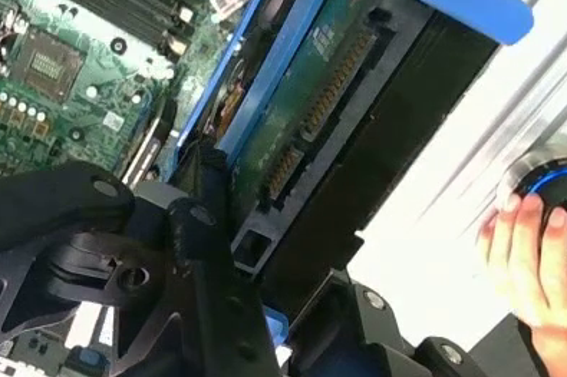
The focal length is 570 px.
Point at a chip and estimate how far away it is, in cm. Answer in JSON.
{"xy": [49, 63], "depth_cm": 39.4}
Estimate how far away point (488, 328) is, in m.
0.531
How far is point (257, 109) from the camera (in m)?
0.143
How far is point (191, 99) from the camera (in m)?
0.405
